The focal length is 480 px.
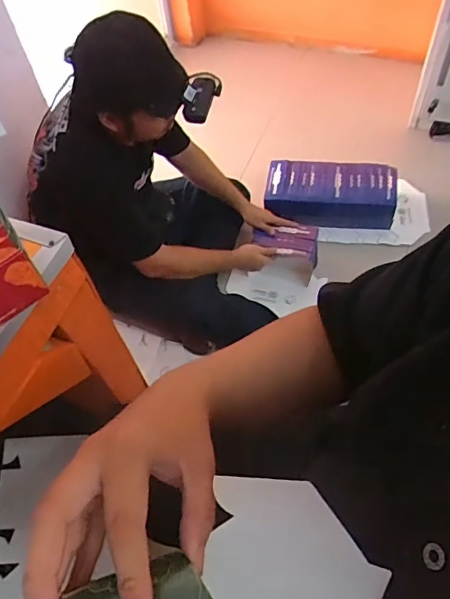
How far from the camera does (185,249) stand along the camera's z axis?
3.847 feet

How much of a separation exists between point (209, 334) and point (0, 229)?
3.305ft

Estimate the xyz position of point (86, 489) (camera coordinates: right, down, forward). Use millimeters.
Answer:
(-68, 94, 238)

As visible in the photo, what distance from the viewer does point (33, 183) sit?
1.169 m

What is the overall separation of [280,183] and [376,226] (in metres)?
0.324

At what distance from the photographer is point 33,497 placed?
3.135 ft

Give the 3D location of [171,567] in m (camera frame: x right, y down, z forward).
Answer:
(-0.026, 0.131, 0.234)

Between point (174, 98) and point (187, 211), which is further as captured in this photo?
point (187, 211)

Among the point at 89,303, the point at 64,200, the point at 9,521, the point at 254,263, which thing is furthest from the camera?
the point at 254,263

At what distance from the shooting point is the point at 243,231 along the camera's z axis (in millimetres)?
1440

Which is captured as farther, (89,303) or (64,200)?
(64,200)

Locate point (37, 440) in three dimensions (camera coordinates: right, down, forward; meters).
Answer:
(-0.376, 0.282, 0.962)

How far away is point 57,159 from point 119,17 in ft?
1.101

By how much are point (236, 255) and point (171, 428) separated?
1.033 meters

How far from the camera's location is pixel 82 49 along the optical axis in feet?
2.953

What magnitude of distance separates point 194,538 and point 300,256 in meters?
1.143

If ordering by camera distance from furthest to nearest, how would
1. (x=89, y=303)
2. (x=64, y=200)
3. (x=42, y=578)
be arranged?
(x=64, y=200) → (x=89, y=303) → (x=42, y=578)

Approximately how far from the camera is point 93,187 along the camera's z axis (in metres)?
1.184

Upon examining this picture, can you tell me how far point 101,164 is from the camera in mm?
1161

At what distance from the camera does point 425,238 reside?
1502mm

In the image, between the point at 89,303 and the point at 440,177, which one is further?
the point at 440,177

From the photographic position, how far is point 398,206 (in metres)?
1.508

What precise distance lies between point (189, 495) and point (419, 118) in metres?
1.595
